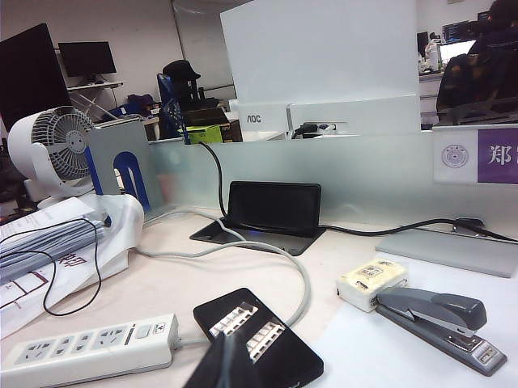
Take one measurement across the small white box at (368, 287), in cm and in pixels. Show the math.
True size: about 8.9 cm
Opposite edges: (343, 300), (406, 268)
Size in pixels = sqrt((406 - 343)^2 + (300 - 268)^2) = 71 px
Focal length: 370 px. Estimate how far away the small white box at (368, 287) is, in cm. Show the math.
Distance from the camera = focal length * true size / size in pixels = 370 * 8.9 / 71 = 46.4 cm
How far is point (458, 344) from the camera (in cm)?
36.1
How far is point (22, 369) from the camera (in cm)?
40.5
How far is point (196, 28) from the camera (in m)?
4.695
